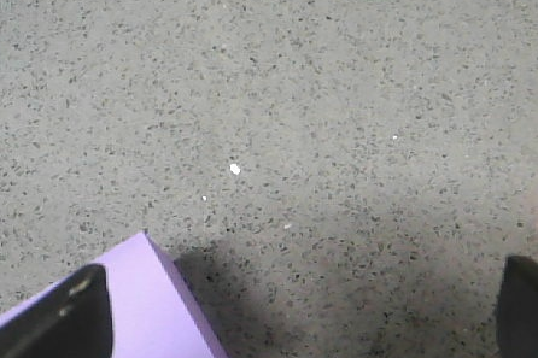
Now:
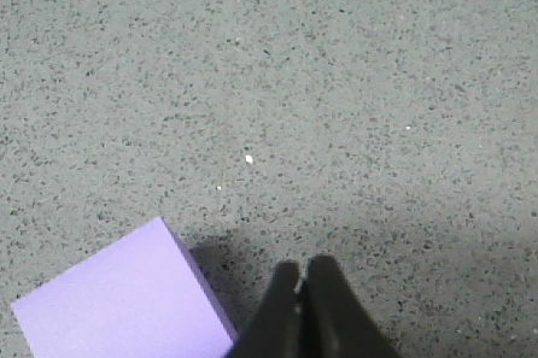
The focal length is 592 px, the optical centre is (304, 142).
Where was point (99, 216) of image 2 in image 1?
[82, 227]
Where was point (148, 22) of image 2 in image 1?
[133, 28]
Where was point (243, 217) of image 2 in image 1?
[228, 228]
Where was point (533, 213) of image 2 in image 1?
[519, 224]
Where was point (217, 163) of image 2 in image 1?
[202, 173]
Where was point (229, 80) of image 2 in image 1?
[215, 88]
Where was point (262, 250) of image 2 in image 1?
[247, 261]
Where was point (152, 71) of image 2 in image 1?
[136, 79]
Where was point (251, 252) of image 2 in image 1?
[236, 264]
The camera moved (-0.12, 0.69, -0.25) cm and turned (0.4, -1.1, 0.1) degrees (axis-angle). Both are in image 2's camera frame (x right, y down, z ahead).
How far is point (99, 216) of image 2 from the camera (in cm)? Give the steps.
In image 1: (82, 227)
Lens distortion: small
Without the rotation = (82, 227) rotated by (-0.4, 1.1, -0.1) degrees = (95, 231)
Disparity in y = 231 − 216 = 15 px
Pixels from centre = 231 − 142 = 89 px
Depth = (focal length × move down − pixels from centre × move ahead) ÷ disparity = (592 × 0.69 − 89 × (-0.25)) ÷ 15 = (408.48 − (-22.25)) ÷ 15 = 430.73 ÷ 15 = 28.7 cm
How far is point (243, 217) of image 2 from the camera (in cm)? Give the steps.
In image 1: (228, 228)
Lens distortion: small
Without the rotation = (228, 228) rotated by (-0.4, 1.1, -0.1) degrees = (240, 232)
Disparity in y = 232 − 217 = 15 px
Pixels from centre = 232 − 142 = 90 px
Depth = (focal length × move down − pixels from centre × move ahead) ÷ disparity = (592 × 0.69 − 90 × (-0.25)) ÷ 15 = (408.48 − (-22.5)) ÷ 15 = 430.98 ÷ 15 = 28.7 cm
